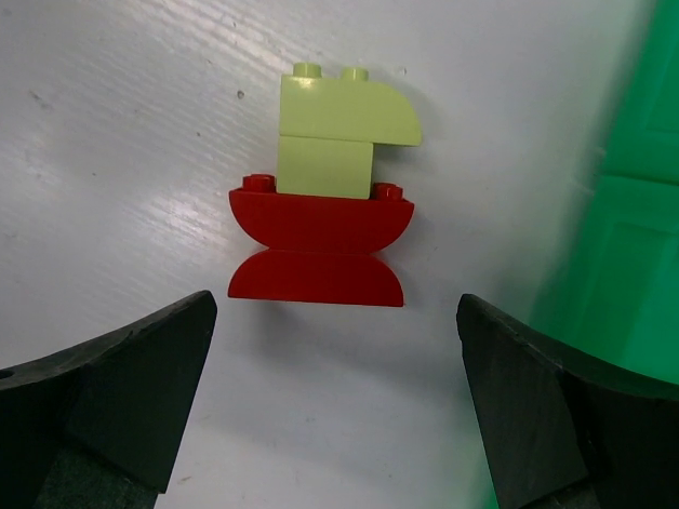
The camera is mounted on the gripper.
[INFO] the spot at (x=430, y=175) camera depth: 17.1 centimeters.
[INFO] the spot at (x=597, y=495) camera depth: 6.8 centimeters.
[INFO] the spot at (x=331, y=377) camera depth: 19.1 centimeters.
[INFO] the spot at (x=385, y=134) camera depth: 13.9 centimeters.
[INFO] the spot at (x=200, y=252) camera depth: 17.6 centimeters.
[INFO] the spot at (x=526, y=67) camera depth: 16.2 centimeters.
